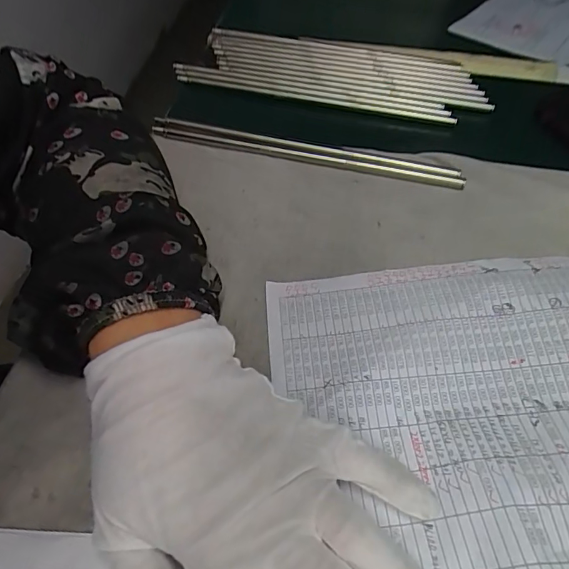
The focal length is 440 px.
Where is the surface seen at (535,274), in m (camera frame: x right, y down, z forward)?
(0.140, -0.006, 0.247)

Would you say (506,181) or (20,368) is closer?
(20,368)

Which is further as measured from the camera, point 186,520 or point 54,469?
point 54,469

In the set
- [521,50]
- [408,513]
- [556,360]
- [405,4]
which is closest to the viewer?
[408,513]

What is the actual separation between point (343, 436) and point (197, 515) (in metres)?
0.067

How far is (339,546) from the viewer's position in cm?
16.5

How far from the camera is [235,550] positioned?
0.159 m

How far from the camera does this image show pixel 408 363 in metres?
0.223

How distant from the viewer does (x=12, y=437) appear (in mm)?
207

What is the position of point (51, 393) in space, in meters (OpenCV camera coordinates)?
(-0.116, 0.054, 0.220)

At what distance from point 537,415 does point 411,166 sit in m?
0.183

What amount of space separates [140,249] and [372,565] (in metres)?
0.154

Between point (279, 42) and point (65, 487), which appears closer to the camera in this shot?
point (65, 487)

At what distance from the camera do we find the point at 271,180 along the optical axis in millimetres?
310

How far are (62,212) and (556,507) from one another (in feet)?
0.852

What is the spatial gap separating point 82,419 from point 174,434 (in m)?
0.074

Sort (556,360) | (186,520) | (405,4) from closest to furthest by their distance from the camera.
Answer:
(186,520), (556,360), (405,4)

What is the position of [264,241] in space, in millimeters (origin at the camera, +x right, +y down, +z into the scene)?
(-12, -27, 276)

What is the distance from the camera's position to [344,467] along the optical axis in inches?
7.25

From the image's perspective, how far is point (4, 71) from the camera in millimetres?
233

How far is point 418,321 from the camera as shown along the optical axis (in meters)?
0.233

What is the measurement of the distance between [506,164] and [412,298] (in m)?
0.148

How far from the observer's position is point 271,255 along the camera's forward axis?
0.883 feet
